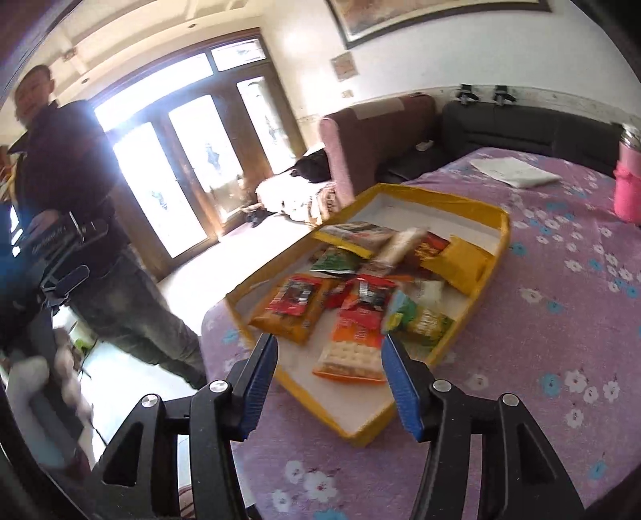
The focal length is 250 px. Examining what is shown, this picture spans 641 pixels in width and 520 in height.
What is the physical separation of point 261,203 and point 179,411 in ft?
9.56

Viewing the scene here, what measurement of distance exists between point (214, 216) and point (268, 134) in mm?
1298

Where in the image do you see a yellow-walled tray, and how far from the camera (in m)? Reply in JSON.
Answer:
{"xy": [486, 208], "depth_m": 0.272}

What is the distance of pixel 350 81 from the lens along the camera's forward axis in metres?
1.91

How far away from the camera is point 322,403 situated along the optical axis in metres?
0.19

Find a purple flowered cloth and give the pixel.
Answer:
[561, 320]

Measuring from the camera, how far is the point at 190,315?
178.6cm

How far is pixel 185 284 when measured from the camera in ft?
7.41

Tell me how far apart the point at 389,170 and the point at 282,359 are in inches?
53.55

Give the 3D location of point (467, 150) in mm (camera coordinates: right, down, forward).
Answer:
(885, -789, 1222)

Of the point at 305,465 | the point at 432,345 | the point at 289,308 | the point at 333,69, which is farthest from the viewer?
the point at 333,69

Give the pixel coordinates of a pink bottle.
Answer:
[629, 184]

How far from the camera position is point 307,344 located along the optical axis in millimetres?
241

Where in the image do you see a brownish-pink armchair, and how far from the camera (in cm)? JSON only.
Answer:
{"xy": [376, 139], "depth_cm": 129.7}

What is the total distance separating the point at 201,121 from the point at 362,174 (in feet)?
7.50

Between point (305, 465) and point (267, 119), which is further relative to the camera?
point (267, 119)

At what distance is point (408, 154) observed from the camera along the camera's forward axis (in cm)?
139.0

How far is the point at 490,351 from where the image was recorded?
0.18 m

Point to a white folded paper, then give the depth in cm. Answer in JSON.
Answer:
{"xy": [514, 172], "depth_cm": 41.0}

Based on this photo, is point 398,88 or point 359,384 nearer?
point 359,384

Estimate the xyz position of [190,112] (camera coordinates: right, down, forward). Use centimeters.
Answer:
(-161.2, -193.4, 211.2)

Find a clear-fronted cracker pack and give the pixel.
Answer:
(349, 354)

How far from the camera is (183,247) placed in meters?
2.68
